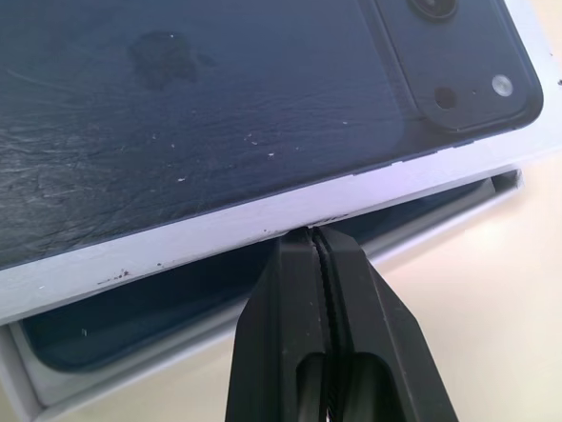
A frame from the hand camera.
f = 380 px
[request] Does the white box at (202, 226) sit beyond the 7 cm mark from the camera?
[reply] yes
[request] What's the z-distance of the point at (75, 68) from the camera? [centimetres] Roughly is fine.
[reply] ~9 cm
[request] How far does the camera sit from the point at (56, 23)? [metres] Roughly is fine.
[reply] ~0.09 m
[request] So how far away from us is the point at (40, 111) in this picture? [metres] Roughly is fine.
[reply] ~0.09 m
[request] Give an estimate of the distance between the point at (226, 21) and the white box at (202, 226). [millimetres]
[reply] ~57 mm
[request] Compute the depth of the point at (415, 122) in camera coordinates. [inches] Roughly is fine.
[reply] ~4 in
